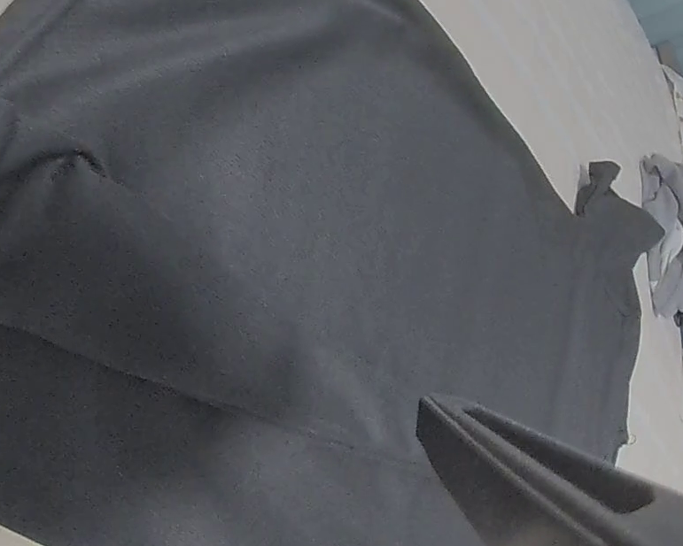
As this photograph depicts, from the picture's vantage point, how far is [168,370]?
134 millimetres

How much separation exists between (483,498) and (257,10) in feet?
0.579

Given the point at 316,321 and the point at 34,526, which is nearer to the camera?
the point at 34,526

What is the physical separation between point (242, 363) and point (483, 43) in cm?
29.2

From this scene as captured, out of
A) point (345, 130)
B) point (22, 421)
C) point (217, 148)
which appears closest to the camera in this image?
point (22, 421)

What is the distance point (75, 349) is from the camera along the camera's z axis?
0.374 feet

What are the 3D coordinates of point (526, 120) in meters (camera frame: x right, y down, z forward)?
(0.150, -0.112, 0.353)

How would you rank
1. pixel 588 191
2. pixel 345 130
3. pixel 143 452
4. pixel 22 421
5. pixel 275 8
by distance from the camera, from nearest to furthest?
pixel 22 421 < pixel 143 452 < pixel 275 8 < pixel 345 130 < pixel 588 191

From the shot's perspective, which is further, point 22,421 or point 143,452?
point 143,452

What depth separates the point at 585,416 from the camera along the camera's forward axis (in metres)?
0.393

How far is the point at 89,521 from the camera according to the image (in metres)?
0.117

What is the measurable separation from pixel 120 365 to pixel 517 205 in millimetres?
267

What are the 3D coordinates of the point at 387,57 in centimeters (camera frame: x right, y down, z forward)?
(2.7, -10.7, 22.2)

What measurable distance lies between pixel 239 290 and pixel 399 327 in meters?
0.087

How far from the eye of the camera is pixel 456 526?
244 millimetres

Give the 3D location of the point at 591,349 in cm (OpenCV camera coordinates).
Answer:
(22.0, 7.1, 40.4)

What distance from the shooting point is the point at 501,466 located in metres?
0.082

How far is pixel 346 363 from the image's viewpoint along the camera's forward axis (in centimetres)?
18.8

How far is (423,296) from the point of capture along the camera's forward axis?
22.8 cm

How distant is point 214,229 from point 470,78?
0.686 ft

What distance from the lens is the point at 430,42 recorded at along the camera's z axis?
250 mm

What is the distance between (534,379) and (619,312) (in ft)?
0.737

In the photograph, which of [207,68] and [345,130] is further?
[345,130]
